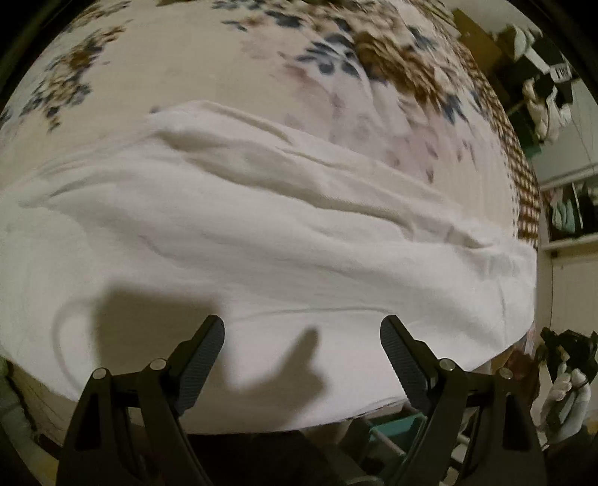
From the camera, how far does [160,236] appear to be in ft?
0.51

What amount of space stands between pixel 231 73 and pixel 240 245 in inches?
6.24

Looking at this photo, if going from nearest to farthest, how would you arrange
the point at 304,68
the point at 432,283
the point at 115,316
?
1. the point at 115,316
2. the point at 304,68
3. the point at 432,283

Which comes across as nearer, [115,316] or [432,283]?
[115,316]

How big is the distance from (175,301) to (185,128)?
0.445 ft

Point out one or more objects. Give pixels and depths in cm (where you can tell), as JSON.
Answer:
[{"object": "white cotton pants", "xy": [261, 239], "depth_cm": 17.4}, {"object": "floral cream bedspread", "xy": [194, 63]}]

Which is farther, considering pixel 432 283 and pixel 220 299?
pixel 432 283

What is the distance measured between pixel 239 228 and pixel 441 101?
29.8cm

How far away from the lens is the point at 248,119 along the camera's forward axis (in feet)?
0.52

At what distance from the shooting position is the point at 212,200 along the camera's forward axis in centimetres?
16.1

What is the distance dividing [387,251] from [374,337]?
80 millimetres

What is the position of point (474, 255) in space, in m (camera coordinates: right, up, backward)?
(0.223, -0.001, -0.230)

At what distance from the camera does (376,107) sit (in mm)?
183

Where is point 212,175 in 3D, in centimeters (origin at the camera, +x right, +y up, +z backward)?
(-6.6, 5.9, -15.6)

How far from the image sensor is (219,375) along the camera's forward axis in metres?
0.16

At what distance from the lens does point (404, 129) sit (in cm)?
18.9

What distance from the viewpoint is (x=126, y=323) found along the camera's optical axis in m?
0.14

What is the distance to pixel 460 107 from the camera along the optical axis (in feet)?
0.73
